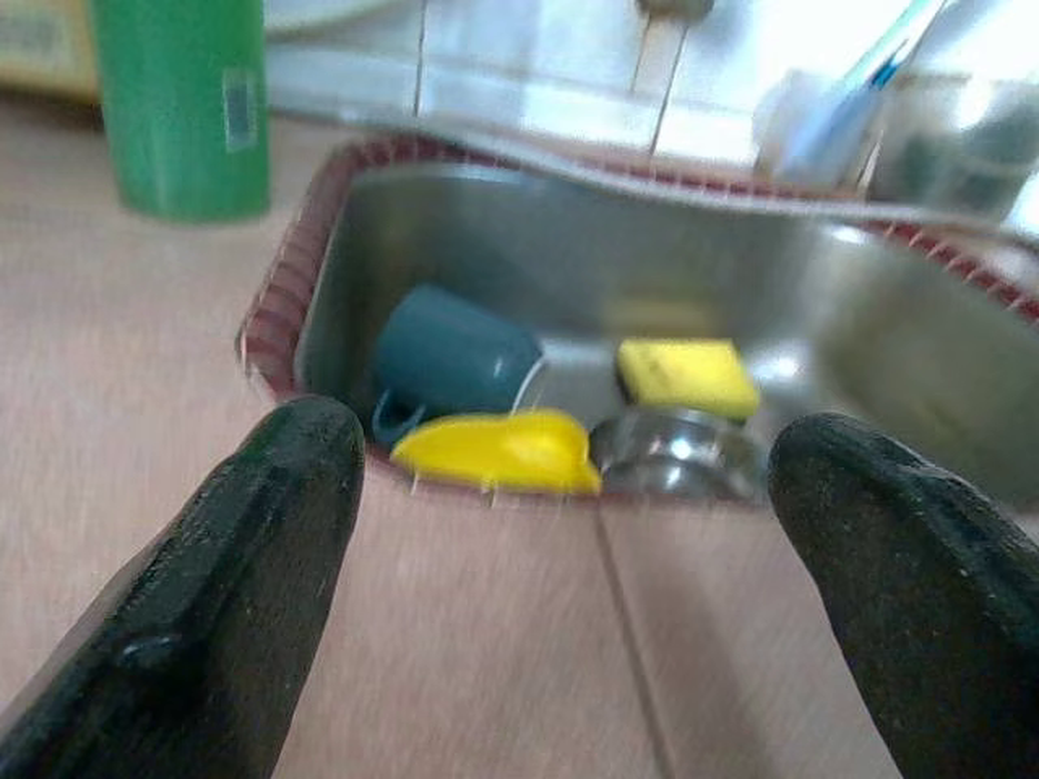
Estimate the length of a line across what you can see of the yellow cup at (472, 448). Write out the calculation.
Real span ~ 10.4 cm
Opposite edges: (395, 445), (590, 453)
Apparent span = sqrt((590 - 395)**2 + (453 - 445)**2) = 195 px
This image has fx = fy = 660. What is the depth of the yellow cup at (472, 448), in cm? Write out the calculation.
Depth = focal length * real span / apparent span = 660 * 10.4 / 195 = 35.2 cm
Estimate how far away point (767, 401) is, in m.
0.533
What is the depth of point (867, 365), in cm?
49.2
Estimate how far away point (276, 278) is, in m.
0.243
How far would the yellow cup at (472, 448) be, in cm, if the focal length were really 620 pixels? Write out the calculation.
Depth = focal length * real span / apparent span = 620 * 10.4 / 195 = 33.1 cm
